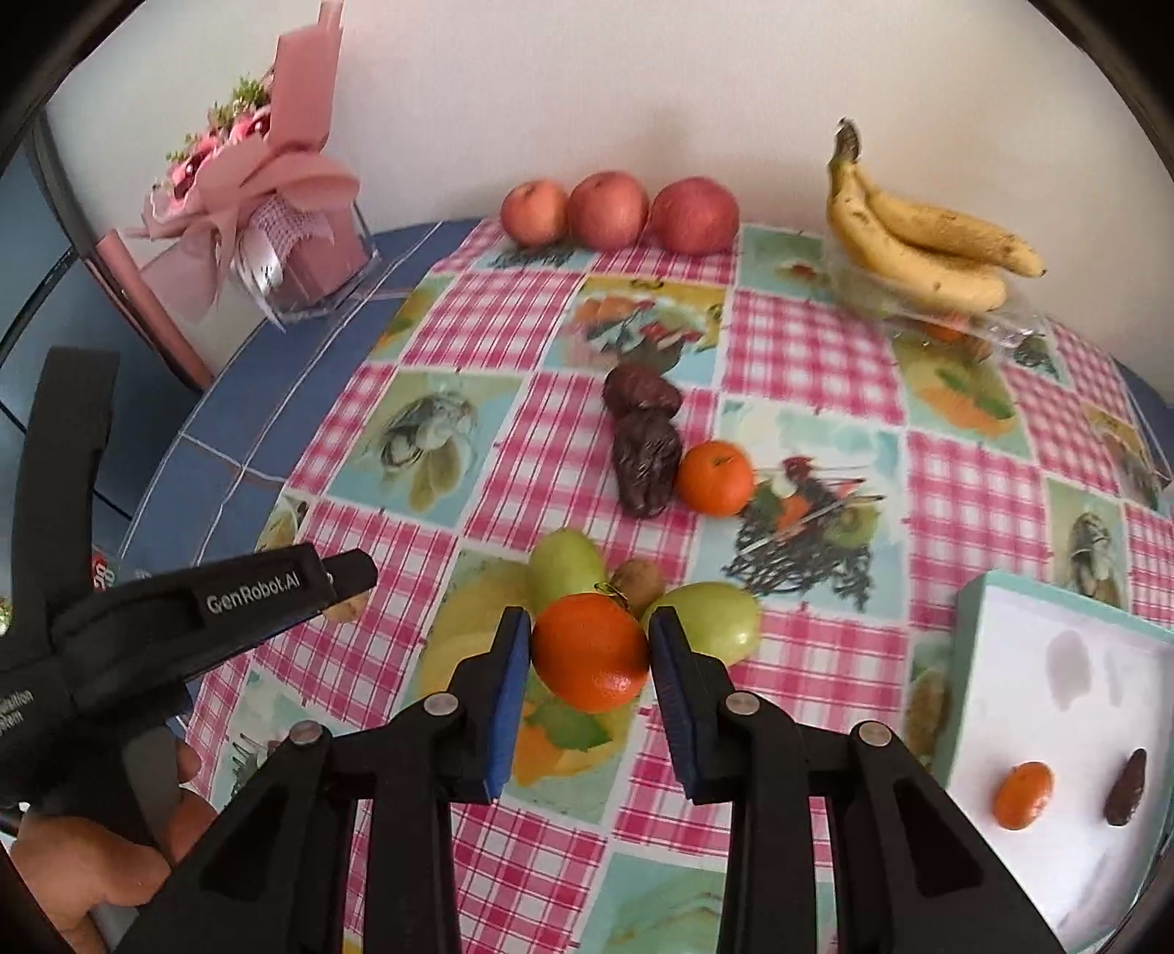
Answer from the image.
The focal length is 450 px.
- Could a parallel gripper set to 20mm close around the dark wrinkled date at 646,448?
A: No
B: Yes
- A
- For my lab report, what is the width of the orange at 588,650?
A: 19mm
B: 36mm
- B
- Can you estimate how long the dark wrinkled date at 646,448 is?
A: 109mm
B: 28mm
C: 55mm
D: 14mm
- C
- Can you tell how far the orange at 588,650 is from the camera?
A: 35mm
B: 116mm
C: 19mm
D: 63mm
- B
